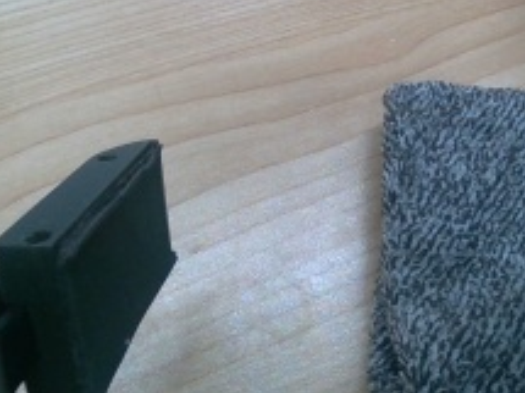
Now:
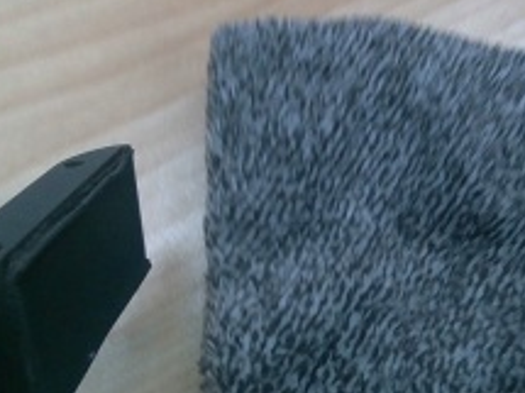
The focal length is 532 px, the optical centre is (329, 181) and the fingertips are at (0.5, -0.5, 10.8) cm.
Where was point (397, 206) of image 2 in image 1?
out of view
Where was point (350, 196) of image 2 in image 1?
[506, 241]
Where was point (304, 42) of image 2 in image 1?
[470, 104]
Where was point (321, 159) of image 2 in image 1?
[484, 205]
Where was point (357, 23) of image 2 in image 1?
[514, 93]
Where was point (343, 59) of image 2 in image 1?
[503, 122]
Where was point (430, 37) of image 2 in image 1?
out of view
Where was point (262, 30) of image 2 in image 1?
[434, 90]
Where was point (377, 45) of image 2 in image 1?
out of view
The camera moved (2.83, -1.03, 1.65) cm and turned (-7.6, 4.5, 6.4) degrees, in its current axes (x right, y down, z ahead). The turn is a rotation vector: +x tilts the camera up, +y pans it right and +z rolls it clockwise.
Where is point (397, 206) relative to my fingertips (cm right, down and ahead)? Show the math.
Same point in image 1: out of view, so can't triangulate
Depth ≈ 11.7 cm
Right of the camera = (x - centre x) * depth / focal length = (397 - 329) * 11.7 / 532 = 1.5 cm
Down from the camera = (y - centre y) * depth / focal length = (206 - 181) * 11.7 / 532 = 0.5 cm
From the fingertips = (right, down, depth) - fingertips = (1.5, 0.5, 11.7) - (0.5, -0.5, 10.8) = (1.0, 1.0, 0.9) cm
Would the fingertips close on that exact spot? maybe
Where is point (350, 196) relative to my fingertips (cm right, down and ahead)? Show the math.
Same point in image 1: (506, 241)
Lens distortion: small
Without the rotation = (506, 241) rotated by (7.6, -4.5, -6.4) degrees = (462, 152)
Disparity in x = 462 - 350 = 112 px
Pixels from centre = 462 - 329 = 133 px
Depth = (focal length * move right - pixels from centre * move ahead) / disparity = (532 * 2.83 - 133 * 1.65) / 112 = (1505.56 - 219.45) / 112 = 1286.11 / 112 = 11.5 cm
Right of the camera = (x - centre x) * depth / focal length = (350 - 329) * 11.5 / 532 = 0.5 cm
Down from the camera = (y - centre y) * depth / focal length = (196 - 181) * 11.5 / 532 = 0.3 cm
From the fingertips = (right, down, depth) - fingertips = (0.5, 0.3, 11.5) - (0.5, -0.5, 10.8) = (0.0, 0.8, 0.7) cm
Would the fingertips close on that exact spot? yes
